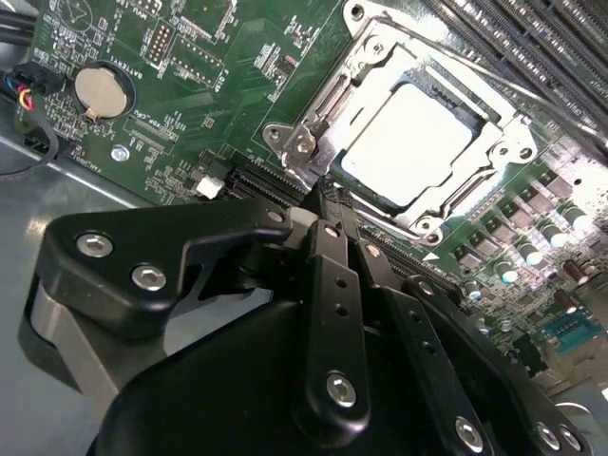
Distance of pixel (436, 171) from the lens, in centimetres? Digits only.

16.1

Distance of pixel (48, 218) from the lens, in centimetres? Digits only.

14.6

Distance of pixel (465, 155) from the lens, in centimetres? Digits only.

15.7

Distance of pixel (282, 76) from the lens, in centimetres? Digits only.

14.8

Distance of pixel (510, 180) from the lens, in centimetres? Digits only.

17.0

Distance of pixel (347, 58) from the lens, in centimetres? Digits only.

13.9

